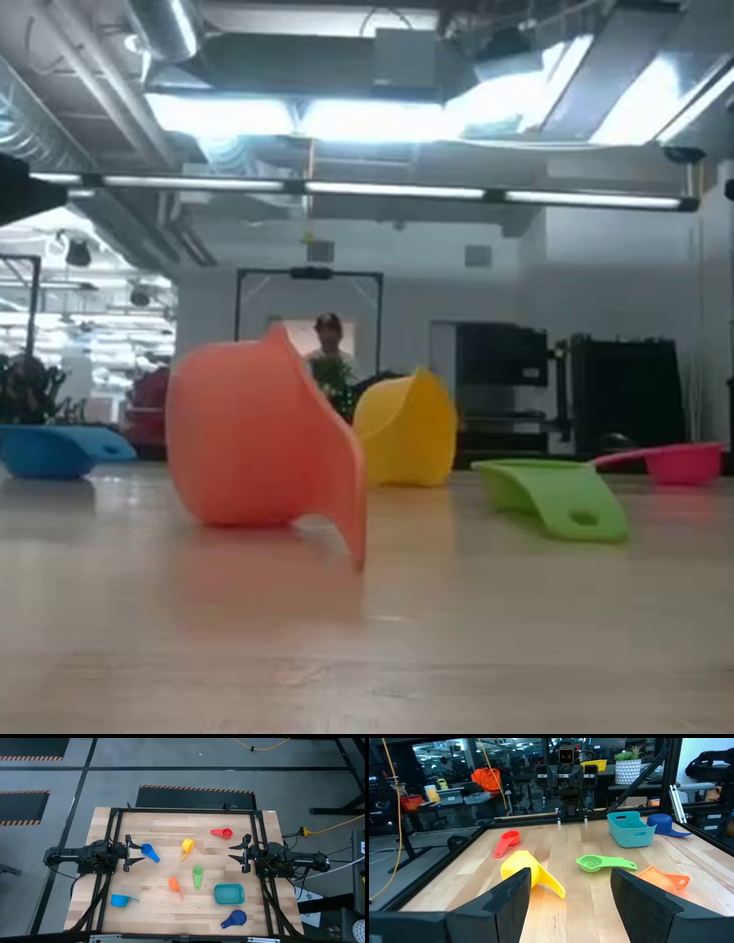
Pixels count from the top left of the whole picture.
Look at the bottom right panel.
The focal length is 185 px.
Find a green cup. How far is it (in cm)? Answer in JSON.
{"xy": [603, 861], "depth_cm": 41.5}
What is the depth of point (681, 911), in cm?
5.8
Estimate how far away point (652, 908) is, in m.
0.07
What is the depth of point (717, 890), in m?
0.32
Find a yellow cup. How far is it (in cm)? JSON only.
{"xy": [518, 862], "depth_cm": 34.6}
